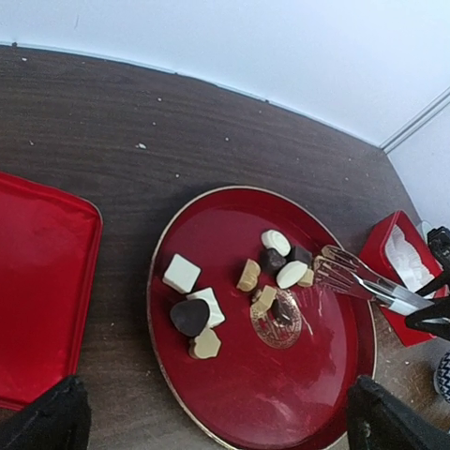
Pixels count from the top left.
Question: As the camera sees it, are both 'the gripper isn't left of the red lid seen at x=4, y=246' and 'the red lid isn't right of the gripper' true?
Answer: Yes

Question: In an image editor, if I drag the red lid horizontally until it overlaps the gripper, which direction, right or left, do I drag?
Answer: Right

